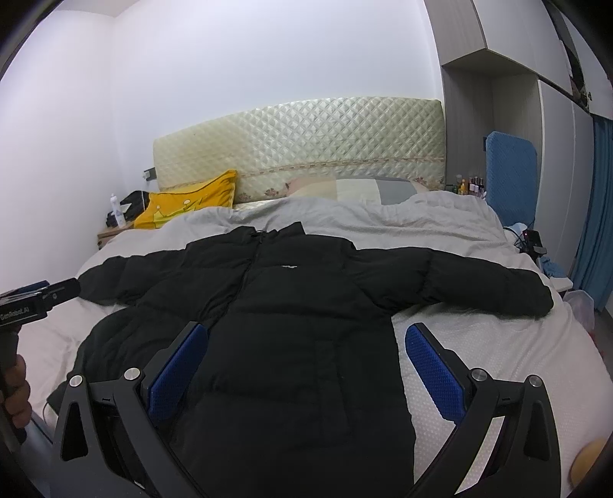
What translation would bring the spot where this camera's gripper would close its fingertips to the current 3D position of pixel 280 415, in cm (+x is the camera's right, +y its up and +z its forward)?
(-2.8, -12.7, 6.8)

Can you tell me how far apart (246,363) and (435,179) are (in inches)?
47.88

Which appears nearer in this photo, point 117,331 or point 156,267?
point 117,331

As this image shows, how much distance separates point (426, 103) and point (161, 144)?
1.485 m

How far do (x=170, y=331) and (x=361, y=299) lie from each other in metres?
0.318

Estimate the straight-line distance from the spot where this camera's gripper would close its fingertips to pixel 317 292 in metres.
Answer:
0.259

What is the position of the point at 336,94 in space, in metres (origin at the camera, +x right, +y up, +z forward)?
(0.152, 0.814, 0.974)

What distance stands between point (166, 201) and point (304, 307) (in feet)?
3.629

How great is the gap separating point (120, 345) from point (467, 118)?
5.217 ft

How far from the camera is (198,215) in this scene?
2.482 feet

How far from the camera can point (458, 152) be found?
978 millimetres

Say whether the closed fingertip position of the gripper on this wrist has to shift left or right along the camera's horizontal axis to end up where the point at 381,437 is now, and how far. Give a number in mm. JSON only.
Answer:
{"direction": "right", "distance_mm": 73}

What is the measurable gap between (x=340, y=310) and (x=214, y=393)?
0.711ft

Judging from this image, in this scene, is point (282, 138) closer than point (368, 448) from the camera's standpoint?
No

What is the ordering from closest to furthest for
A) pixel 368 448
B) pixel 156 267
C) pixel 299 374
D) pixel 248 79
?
pixel 368 448 < pixel 299 374 < pixel 156 267 < pixel 248 79

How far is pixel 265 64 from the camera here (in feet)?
3.013

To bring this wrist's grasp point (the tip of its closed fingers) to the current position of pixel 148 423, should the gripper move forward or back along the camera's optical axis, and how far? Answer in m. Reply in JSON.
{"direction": "back", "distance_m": 0.088}

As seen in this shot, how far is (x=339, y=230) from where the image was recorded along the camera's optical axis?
65.8 centimetres

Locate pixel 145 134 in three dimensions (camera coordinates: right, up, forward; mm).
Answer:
(-1060, 793, 1119)

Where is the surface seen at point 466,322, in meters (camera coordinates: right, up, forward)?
(0.275, -0.116, 0.320)

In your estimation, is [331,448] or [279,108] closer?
[331,448]

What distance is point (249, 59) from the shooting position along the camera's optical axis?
35.56 inches

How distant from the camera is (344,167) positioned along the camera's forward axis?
1.081m

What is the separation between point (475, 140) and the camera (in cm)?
92.1

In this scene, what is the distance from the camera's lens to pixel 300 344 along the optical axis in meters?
0.292

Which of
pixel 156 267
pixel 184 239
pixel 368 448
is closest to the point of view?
pixel 368 448

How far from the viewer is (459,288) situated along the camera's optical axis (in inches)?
12.88
